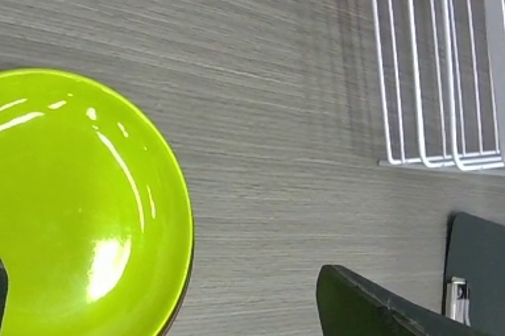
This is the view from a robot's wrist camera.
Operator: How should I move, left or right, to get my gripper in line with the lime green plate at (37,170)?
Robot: left
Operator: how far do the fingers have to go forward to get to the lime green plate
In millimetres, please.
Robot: roughly 94 millimetres
